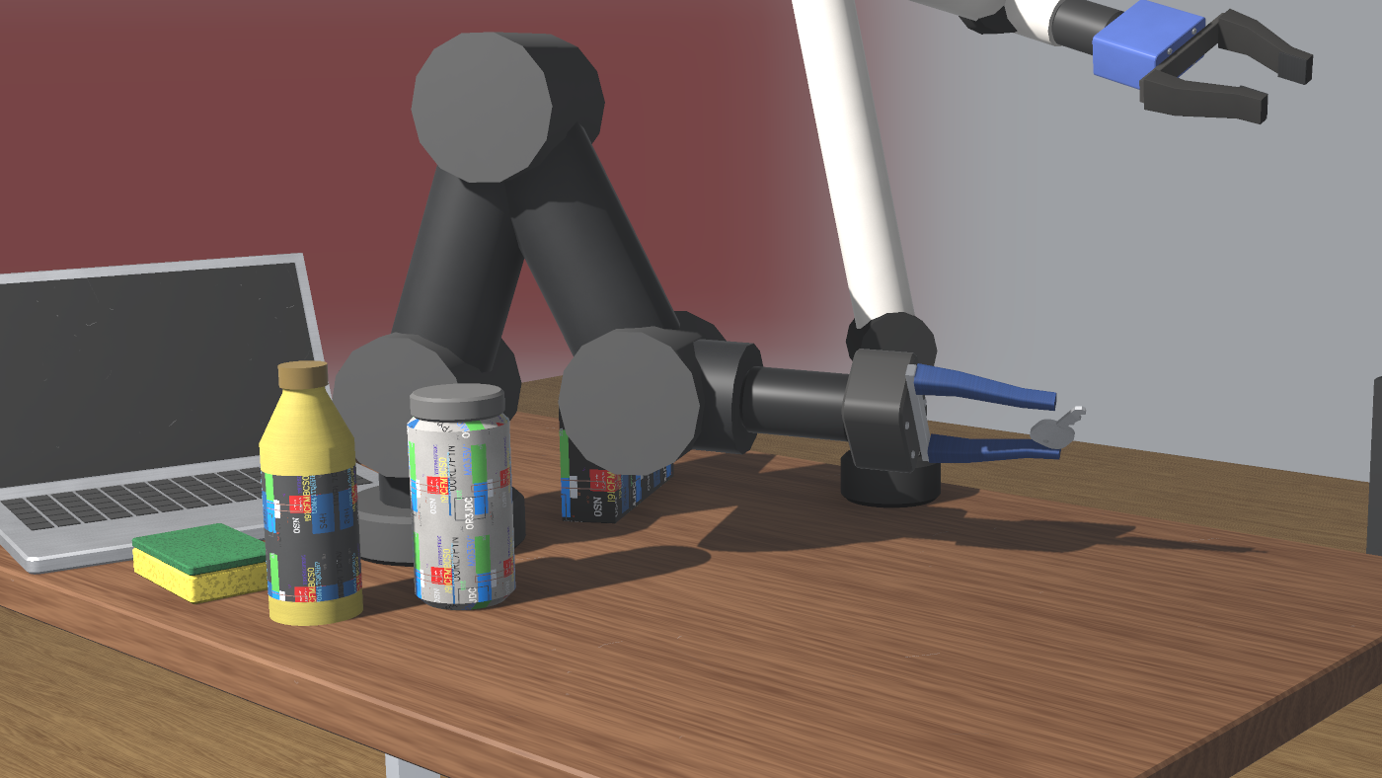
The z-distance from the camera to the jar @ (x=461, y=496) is one hundred fourteen centimetres.
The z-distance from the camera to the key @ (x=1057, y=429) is one hundred nineteen centimetres.
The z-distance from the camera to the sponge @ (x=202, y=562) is one hundred nineteen centimetres.
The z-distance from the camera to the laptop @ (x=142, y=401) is one hundred fifty-one centimetres.
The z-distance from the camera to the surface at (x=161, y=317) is one hundred fifty-four centimetres.
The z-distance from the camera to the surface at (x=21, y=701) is three hundred seventy-eight centimetres.
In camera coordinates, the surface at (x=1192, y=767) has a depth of ninety-one centimetres.
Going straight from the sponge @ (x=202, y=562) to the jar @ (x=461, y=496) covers nineteen centimetres.
